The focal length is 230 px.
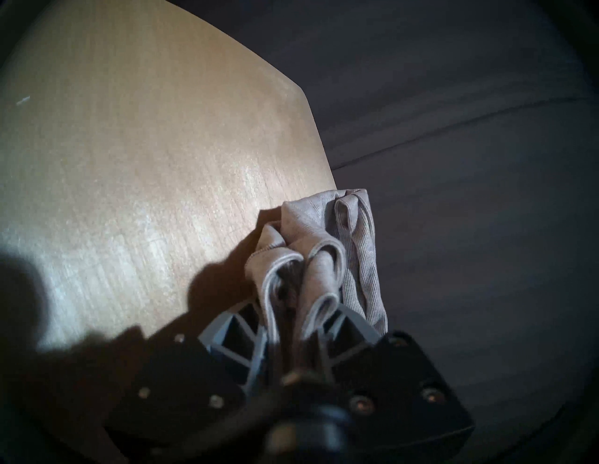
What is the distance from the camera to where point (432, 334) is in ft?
2.82

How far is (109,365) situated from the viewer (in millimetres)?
64

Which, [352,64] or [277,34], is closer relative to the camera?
[352,64]

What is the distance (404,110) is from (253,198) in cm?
80.4

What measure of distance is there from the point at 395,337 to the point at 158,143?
13.2 cm

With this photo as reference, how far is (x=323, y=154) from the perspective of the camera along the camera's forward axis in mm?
346

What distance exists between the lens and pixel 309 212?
0.530 ft

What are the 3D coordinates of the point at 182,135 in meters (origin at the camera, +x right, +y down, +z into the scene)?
(-0.061, -0.052, 0.117)

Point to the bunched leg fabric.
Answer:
(311, 258)

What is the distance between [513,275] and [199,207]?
1029mm

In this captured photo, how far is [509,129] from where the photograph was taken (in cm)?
60.9

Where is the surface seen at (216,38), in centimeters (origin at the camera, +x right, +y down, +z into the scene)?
(-6.5, -16.0, 16.5)

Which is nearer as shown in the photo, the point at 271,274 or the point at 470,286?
the point at 271,274

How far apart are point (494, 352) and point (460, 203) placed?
637 mm

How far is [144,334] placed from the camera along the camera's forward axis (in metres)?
0.08

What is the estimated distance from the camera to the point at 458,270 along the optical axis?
773 millimetres

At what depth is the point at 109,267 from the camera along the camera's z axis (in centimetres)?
7.3

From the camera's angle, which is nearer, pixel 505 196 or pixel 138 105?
pixel 138 105
